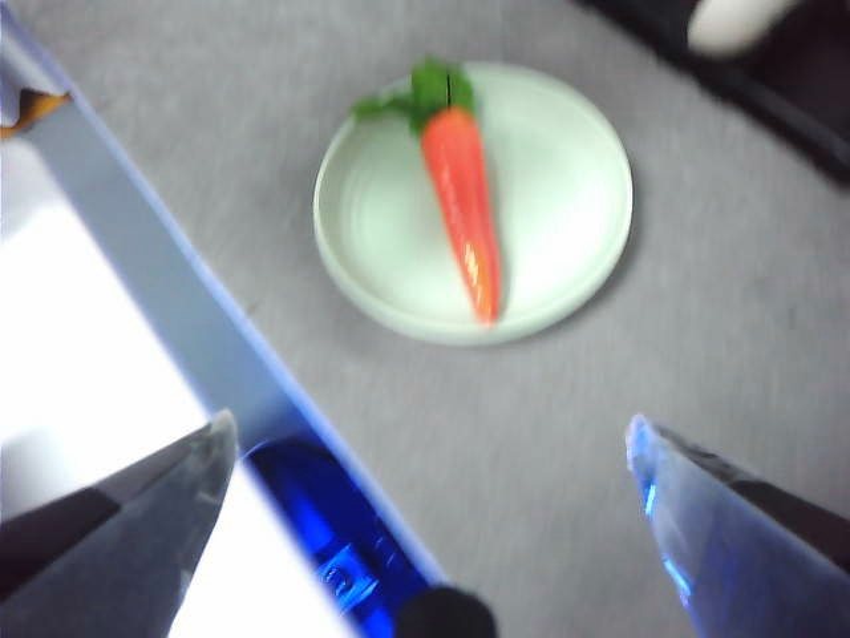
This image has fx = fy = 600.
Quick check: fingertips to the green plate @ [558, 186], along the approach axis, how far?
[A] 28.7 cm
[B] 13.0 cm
[A] 28.7 cm
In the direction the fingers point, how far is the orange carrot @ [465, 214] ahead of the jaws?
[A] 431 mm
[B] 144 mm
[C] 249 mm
[C] 249 mm
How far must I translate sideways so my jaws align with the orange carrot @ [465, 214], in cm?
right by 1.9 cm
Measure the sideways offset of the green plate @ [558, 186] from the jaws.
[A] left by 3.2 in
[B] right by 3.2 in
[B] right by 3.2 in
